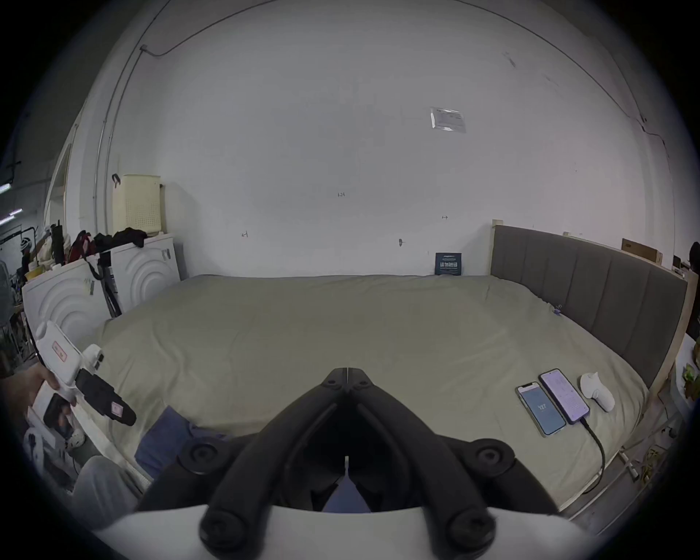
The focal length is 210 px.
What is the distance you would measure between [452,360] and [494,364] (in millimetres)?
113

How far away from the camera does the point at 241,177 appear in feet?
3.629

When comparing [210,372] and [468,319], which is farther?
[468,319]

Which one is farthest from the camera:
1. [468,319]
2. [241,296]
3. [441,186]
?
[441,186]

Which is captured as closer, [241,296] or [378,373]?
[378,373]

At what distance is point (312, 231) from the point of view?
1187mm

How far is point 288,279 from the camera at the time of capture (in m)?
1.112

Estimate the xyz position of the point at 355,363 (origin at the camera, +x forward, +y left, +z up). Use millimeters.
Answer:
(460, -13, -194)

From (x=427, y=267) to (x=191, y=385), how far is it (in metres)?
1.246

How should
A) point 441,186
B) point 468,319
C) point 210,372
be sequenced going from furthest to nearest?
point 441,186 → point 468,319 → point 210,372

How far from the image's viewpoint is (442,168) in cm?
102.9

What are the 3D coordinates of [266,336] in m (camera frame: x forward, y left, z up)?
(0.562, 0.244, -0.164)

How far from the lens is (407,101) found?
913mm

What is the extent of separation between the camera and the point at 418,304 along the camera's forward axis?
74.6 centimetres

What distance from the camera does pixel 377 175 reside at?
3.519ft

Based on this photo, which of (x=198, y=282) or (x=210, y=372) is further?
(x=198, y=282)

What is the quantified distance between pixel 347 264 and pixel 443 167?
828mm

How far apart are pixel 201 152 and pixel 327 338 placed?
1.561m

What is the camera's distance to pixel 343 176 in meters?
1.085

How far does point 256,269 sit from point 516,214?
1793 millimetres

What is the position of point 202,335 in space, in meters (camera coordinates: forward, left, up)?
(0.538, 0.470, -0.175)

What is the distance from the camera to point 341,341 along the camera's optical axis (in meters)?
0.550

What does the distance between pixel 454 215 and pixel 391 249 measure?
17.47 inches
